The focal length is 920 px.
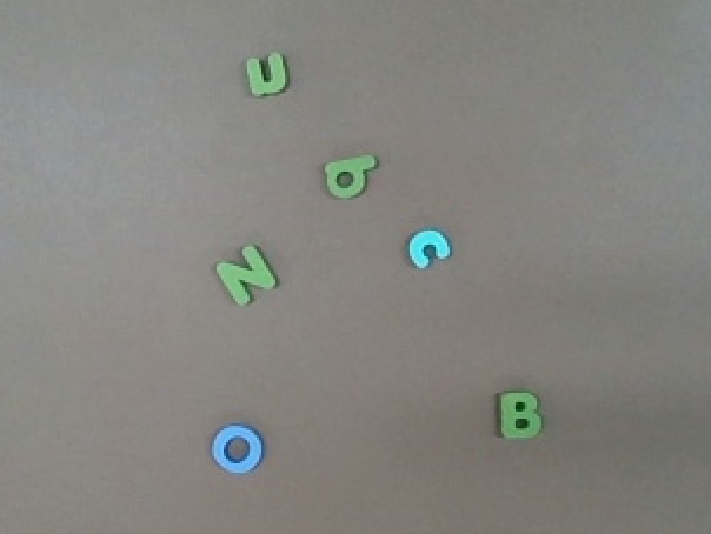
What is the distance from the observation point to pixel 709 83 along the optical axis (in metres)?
0.601

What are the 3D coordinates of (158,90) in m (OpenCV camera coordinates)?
(-0.128, -0.114, 0.590)

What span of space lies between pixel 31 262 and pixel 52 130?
0.088m

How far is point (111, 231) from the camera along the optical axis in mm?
595

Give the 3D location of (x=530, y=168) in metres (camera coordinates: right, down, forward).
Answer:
(0.112, -0.063, 0.601)

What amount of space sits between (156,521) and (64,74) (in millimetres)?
304

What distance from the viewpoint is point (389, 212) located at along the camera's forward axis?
23.62 inches

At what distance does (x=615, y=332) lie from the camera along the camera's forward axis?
0.609 metres

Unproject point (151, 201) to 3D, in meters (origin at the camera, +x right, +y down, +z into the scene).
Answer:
(-0.134, -0.043, 0.595)

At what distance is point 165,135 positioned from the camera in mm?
593

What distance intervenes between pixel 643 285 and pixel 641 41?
0.155 meters

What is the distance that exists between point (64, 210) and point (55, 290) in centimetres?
5.4

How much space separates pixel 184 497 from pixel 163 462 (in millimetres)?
28

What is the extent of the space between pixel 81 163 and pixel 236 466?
0.742 ft

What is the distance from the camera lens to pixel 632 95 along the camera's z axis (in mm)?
600

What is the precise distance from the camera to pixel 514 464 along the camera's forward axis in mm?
612

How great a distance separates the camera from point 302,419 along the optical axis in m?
0.606

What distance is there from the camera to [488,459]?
0.611 m
